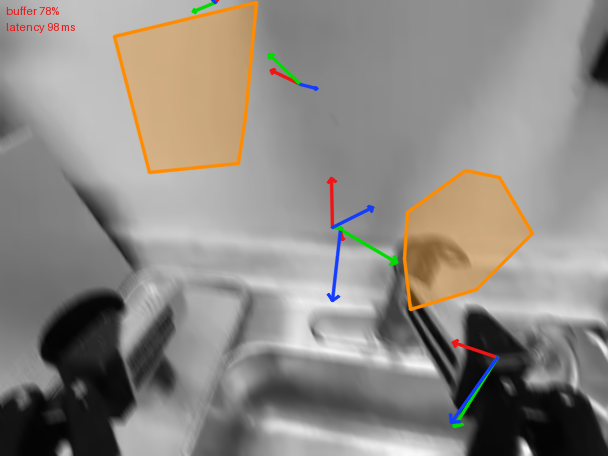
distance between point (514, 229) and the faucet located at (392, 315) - 21.9 cm
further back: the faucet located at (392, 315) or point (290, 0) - The faucet located at (392, 315)
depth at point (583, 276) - 41.2 cm
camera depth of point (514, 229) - 41.0 cm
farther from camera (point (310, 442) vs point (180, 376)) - Point (310, 442)
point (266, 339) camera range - 45.1 cm
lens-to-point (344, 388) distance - 47.3 cm
